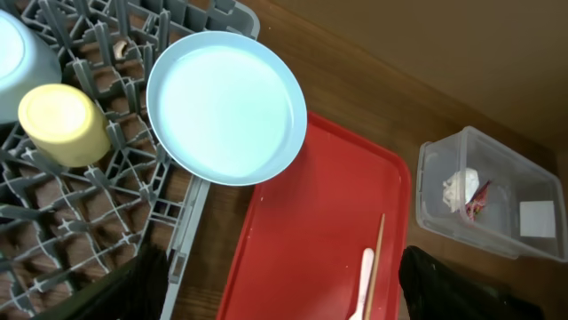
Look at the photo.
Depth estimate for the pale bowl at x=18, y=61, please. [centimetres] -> It's about 27.1 centimetres away.
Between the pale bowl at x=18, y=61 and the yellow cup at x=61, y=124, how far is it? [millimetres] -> 81 millimetres
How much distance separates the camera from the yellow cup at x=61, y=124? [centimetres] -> Maybe 25.9 centimetres.
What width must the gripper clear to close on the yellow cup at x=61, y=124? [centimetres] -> 6.2 centimetres, roughly.
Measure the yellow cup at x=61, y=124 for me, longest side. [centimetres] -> Roughly 9.5 centimetres at its longest.
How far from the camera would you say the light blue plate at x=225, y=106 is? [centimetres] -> Approximately 34.3 centimetres.
